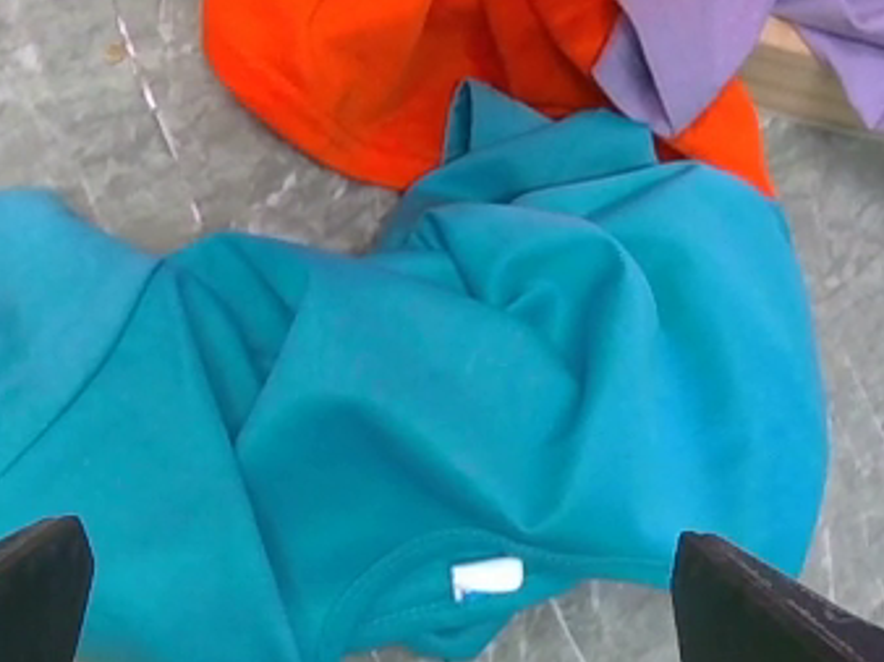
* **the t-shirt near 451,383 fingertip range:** 18.5 cm
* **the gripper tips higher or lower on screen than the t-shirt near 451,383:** lower
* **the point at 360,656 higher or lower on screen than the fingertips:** lower
